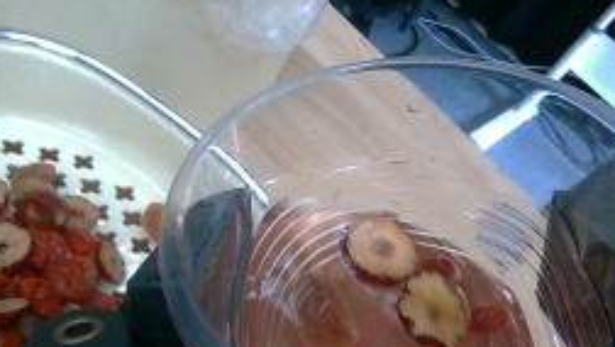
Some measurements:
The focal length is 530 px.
For point x=501, y=32 versus the bowl at x=13, y=47, the deeper object is point x=501, y=32.
The depth of point x=457, y=18 is 81.8 inches.
Between point x=564, y=47 and point x=284, y=1, the lens is nearest to point x=284, y=1.
Looking at point x=86, y=179 and point x=472, y=125, the camera sits closer to point x=472, y=125.
In camera coordinates, point x=408, y=47 has a depth of 70.1 inches.
Straight-line distance, point x=457, y=18 to the bowl at x=13, y=47: 82.4 inches.
Measured in 3D, the distance from point x=501, y=32 to point x=472, y=125 is 83.0 inches.
The segment joining point x=564, y=47 and point x=86, y=179 has a length of 79.4 inches.
